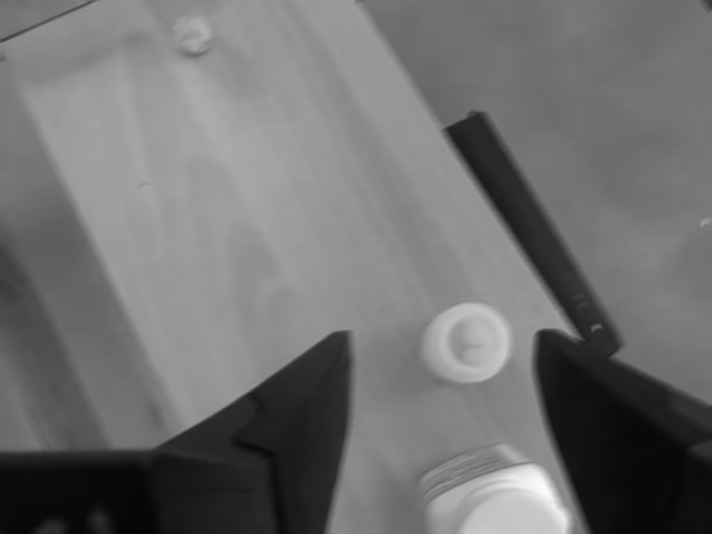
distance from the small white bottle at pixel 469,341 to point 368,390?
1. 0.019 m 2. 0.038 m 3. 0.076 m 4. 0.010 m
3
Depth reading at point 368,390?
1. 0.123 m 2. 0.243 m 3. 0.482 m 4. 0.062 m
2
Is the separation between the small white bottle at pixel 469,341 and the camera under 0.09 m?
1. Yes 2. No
2
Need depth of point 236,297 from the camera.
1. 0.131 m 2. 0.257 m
2
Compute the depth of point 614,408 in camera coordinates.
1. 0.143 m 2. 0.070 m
2
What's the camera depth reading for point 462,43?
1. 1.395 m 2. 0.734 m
1
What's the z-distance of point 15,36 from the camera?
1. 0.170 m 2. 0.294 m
2
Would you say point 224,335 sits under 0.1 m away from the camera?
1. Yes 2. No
2
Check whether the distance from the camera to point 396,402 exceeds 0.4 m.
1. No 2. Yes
1
